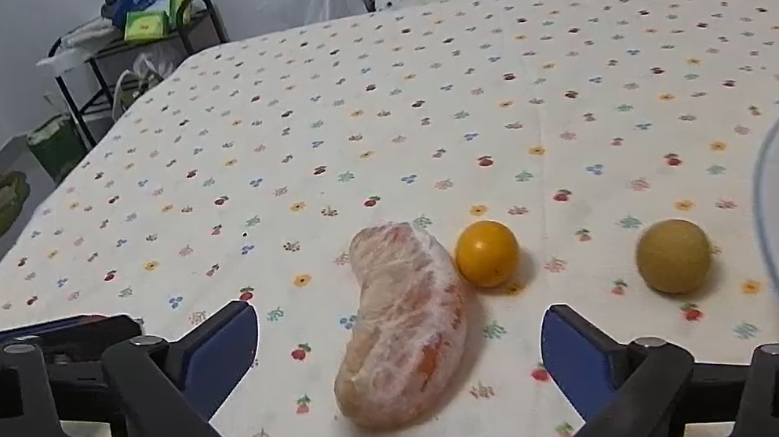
If this photo were turned upside down, would the round yellow-green fruit seen at column 673, row 256 show up to the right or left of the peeled pomelo segment?

left

If the peeled pomelo segment were exchanged with the round yellow-green fruit seen at column 673, row 256, would the peeled pomelo segment have to travel rightward in the camera's view?

yes

